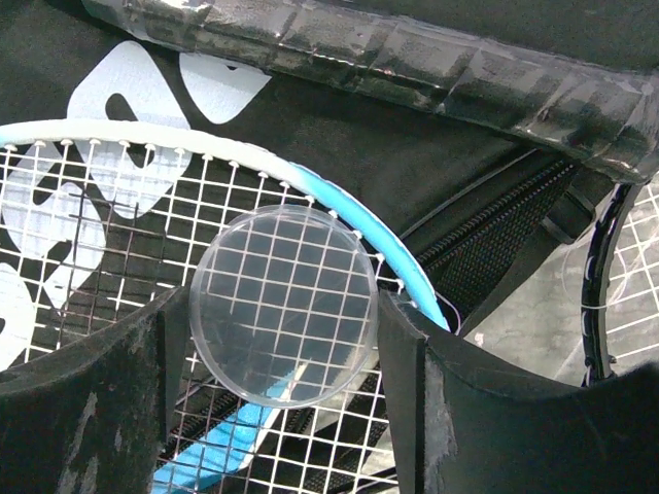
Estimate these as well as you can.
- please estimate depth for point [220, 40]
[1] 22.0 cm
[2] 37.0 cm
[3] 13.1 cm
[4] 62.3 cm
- [3] 13.1 cm
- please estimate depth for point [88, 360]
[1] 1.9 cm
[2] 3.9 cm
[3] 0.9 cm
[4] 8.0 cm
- [4] 8.0 cm
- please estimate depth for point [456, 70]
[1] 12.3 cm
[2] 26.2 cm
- [1] 12.3 cm
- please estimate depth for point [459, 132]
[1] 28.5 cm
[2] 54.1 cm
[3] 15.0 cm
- [3] 15.0 cm
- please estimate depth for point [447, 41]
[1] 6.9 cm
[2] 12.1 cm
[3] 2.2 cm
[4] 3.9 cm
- [2] 12.1 cm
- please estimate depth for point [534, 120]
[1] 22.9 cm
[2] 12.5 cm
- [2] 12.5 cm
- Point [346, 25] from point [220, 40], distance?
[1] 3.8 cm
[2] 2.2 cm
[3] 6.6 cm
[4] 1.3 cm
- [1] 3.8 cm
